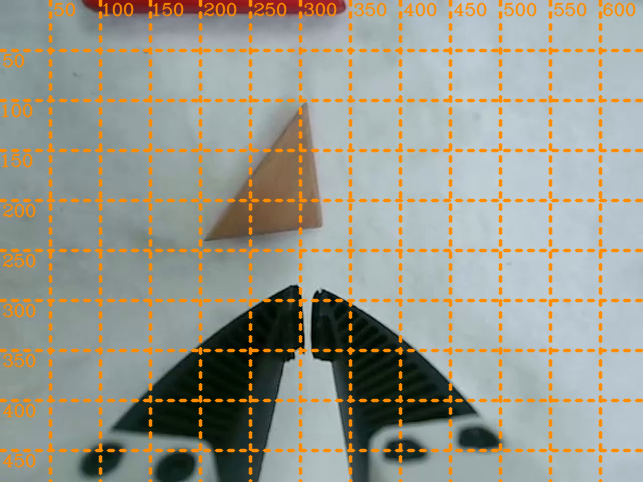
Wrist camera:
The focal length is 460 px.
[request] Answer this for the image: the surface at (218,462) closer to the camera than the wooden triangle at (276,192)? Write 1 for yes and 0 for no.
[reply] 1
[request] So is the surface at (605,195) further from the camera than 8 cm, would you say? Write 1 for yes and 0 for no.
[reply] 1
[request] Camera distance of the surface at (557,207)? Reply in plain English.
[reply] Roughly 15.2 cm.
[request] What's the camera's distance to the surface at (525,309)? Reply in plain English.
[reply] Close to 16.0 cm.
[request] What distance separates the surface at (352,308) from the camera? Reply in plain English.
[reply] Depth: 12.0 cm.
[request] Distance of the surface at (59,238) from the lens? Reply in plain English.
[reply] Estimated at 15.3 cm.
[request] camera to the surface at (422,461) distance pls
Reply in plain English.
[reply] It's 7.2 cm away.
